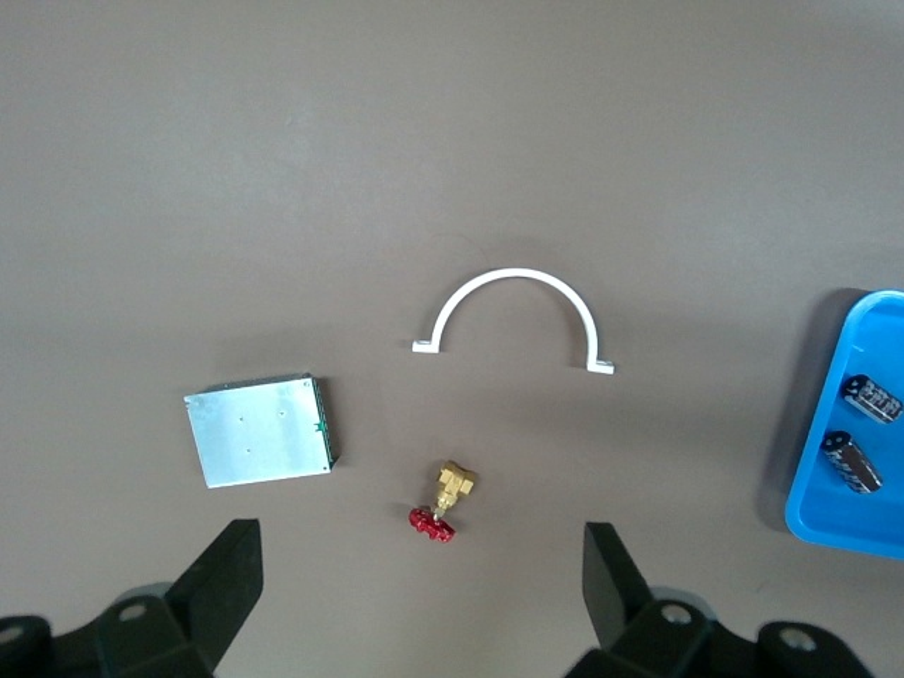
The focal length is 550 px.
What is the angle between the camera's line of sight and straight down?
approx. 10°
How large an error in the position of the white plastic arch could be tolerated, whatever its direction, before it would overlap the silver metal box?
approx. 100 mm
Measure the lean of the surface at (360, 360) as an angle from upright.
approx. 90°
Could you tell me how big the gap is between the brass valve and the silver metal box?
approx. 108 mm
